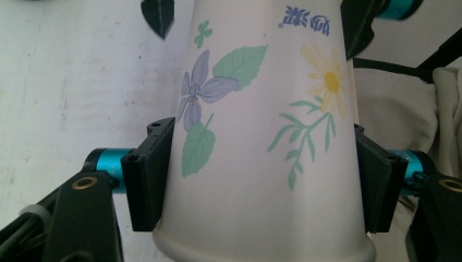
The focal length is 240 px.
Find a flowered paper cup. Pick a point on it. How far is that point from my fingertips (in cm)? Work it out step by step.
Where the fingertips would meet: at (251, 146), depth ~ 11.4 cm
Flowered paper cup: at (262, 135), depth ~ 6.4 cm
Ahead = object depth - fingertip depth = 6.4 - 11.4 = -5.0 cm
Right of the fingertips ~ -0.1 cm
Down from the fingertips ~ -0.6 cm
Distance = sqrt(ahead**2 + right**2 + down**2) = sqrt((-5.0)**2 + (-0.1)**2 + (-0.6)**2) = 5.0 cm
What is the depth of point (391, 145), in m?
0.344
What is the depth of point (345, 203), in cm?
6.7
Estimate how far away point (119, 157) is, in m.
0.081
